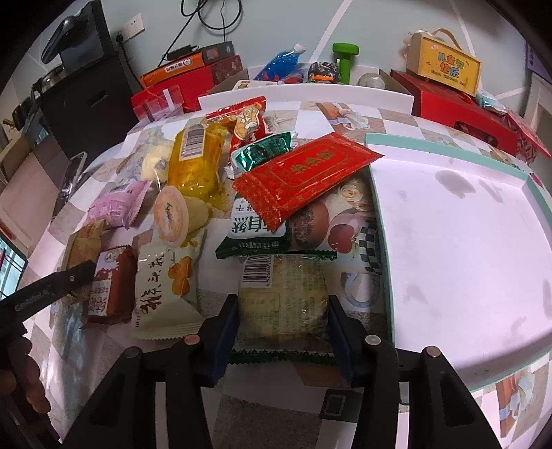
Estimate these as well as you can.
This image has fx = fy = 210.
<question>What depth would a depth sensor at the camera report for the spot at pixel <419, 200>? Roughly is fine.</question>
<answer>I'd estimate 16 cm.</answer>
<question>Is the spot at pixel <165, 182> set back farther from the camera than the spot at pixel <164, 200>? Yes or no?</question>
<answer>Yes</answer>
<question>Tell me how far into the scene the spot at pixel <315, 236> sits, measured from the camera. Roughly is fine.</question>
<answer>Roughly 16 cm.</answer>
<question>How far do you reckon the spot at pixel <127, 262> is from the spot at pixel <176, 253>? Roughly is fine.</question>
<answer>Looks like 5 cm.</answer>
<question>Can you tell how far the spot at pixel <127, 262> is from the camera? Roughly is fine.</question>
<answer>The camera is 15 cm from the spot at pixel <127, 262>.</answer>
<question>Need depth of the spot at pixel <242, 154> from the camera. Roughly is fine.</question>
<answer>Its depth is about 17 cm.</answer>
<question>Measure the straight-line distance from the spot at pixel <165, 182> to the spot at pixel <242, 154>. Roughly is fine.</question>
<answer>~11 cm</answer>
